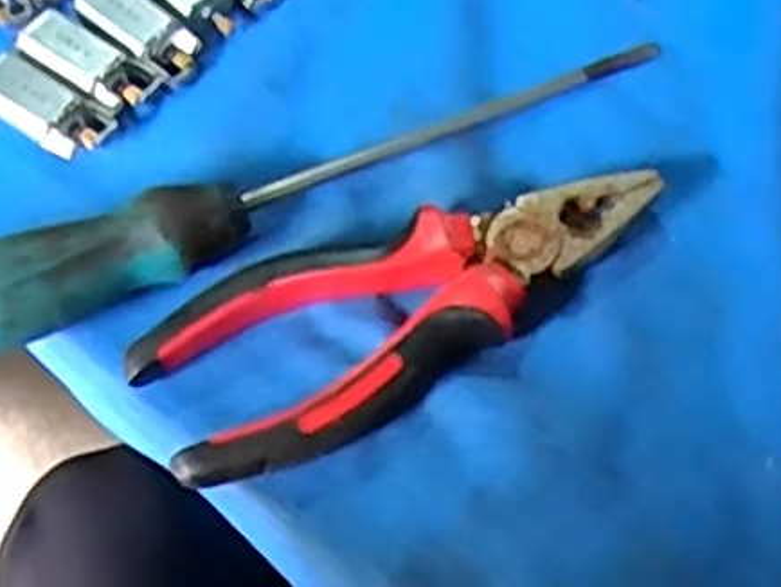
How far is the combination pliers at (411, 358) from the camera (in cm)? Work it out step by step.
Edges: (130, 385), (658, 173)
True span across the line of sight ≈ 16.3 cm
Span in pixels = √((658 - 130)² + (385 - 173)²) = 569 px
Focal length ≈ 1130 px
Depth = focal length · true span / span in pixels = 1130 · 16.3 / 569 = 32.4 cm
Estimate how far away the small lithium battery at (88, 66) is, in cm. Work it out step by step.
Edges: (27, 24), (147, 99)
True span across the line of sight ≈ 4.5 cm
Span in pixels = √((147 - 27)² + (99 - 24)²) = 142 px
Depth = focal length · true span / span in pixels = 1130 · 4.5 / 142 = 35.8 cm
